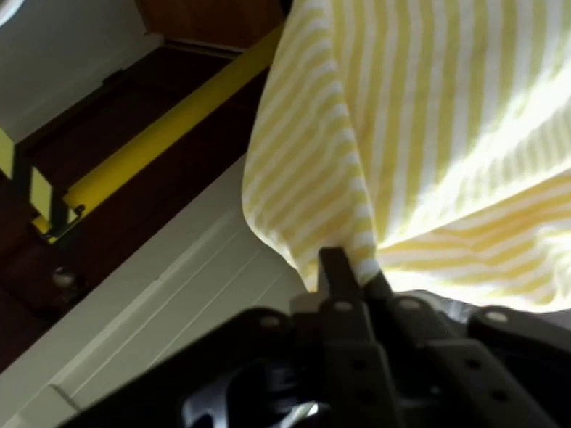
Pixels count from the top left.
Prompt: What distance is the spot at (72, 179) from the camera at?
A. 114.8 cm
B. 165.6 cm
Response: B.

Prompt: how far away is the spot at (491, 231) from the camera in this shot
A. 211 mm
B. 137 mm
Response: A.

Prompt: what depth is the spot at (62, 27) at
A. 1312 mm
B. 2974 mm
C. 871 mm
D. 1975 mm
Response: D.

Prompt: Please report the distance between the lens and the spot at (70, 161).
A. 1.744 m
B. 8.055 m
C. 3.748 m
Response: A.

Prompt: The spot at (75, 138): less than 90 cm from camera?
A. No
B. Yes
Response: A.

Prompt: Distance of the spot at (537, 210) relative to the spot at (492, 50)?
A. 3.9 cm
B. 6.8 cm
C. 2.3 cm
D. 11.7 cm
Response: B.

